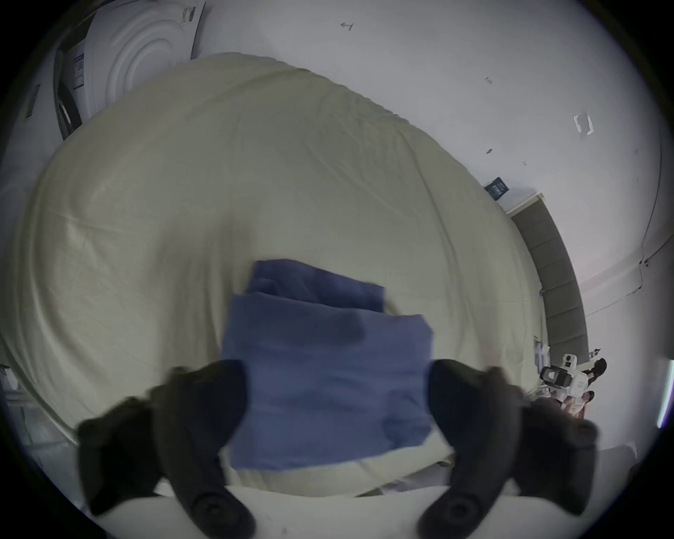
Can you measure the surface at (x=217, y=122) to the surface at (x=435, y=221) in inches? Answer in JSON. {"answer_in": 18.1}
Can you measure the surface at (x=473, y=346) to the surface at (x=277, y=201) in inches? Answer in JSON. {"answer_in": 16.6}
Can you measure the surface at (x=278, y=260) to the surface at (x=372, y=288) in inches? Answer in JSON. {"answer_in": 4.6}
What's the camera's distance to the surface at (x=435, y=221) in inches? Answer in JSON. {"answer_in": 15.4}
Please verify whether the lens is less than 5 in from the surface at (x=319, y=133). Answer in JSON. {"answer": false}
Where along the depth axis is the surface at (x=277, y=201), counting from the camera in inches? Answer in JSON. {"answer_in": 9.0}
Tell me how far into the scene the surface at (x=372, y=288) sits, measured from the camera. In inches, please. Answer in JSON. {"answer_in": 9.5}
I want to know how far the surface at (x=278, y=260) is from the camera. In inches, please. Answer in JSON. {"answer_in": 7.8}
